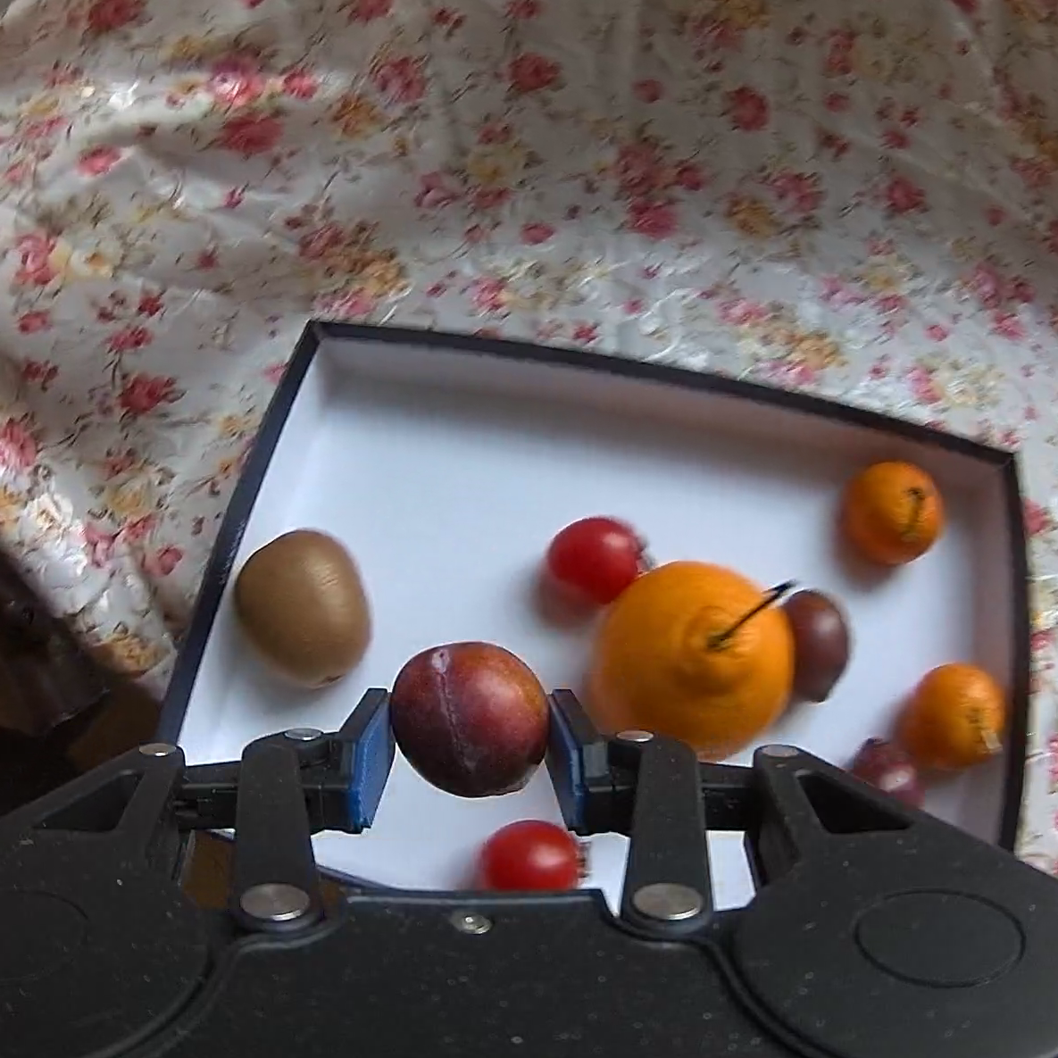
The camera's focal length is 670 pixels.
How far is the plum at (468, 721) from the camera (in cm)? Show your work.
True size ≈ 3.4 cm
Endpoints: (468, 642), (468, 796)
Apparent size = 796 - 642 = 154 px
Depth = focal length · true size / apparent size = 670 · 3.4 / 154 = 14.8 cm
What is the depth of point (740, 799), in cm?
9.2
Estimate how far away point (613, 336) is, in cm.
30.9
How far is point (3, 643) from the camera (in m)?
0.658
